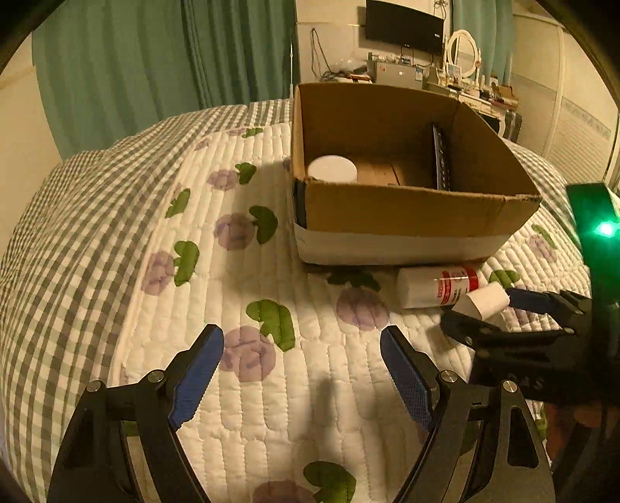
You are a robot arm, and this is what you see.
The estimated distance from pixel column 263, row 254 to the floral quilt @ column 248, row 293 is 4.1cm.
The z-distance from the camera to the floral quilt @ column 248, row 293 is 18.1cm.
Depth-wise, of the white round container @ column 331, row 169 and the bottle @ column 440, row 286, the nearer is the white round container.
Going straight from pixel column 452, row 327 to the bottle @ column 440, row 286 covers 4.7cm.
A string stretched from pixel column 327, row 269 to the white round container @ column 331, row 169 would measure 9.2cm.
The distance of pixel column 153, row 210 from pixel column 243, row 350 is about 18.8cm.
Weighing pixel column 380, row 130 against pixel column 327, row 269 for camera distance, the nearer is pixel column 327, row 269.
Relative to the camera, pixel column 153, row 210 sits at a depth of 22.5cm.
